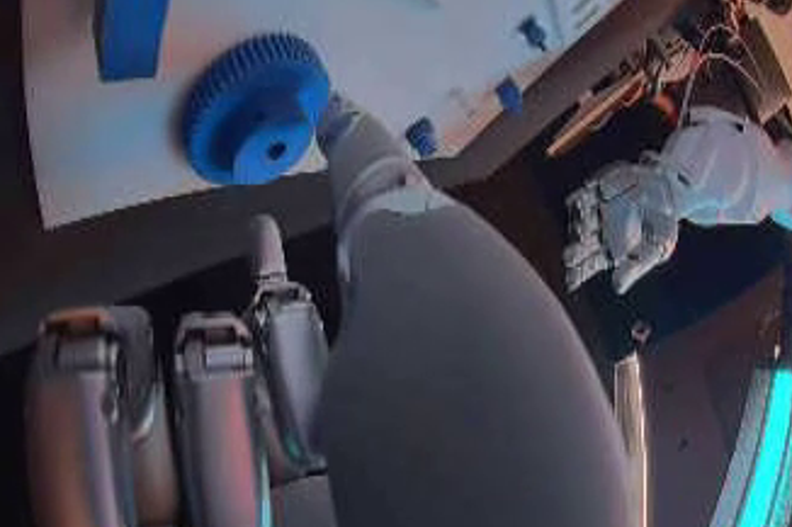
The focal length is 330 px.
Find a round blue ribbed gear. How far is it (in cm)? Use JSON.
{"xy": [251, 112], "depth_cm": 10.7}
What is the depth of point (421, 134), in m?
0.234
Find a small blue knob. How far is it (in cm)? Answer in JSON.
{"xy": [421, 134], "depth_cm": 23.4}
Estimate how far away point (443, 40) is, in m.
0.158
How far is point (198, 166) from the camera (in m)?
0.117
